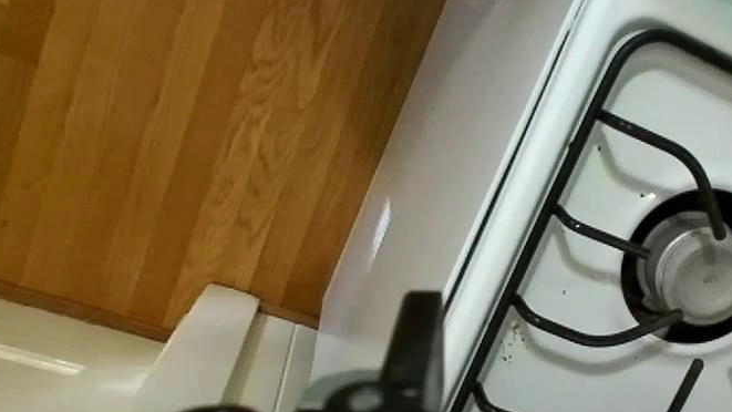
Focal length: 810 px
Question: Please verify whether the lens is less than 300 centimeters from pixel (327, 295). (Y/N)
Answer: Y.

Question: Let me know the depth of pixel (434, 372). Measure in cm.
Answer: Approximately 13.7 centimeters.

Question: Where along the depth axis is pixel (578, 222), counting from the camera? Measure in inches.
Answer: Approximately 17.9 inches.

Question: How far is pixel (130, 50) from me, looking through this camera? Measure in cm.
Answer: Approximately 139.1 centimeters.

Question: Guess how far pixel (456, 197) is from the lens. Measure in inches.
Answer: Approximately 21.4 inches.

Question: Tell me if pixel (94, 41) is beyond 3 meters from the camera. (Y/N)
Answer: N.

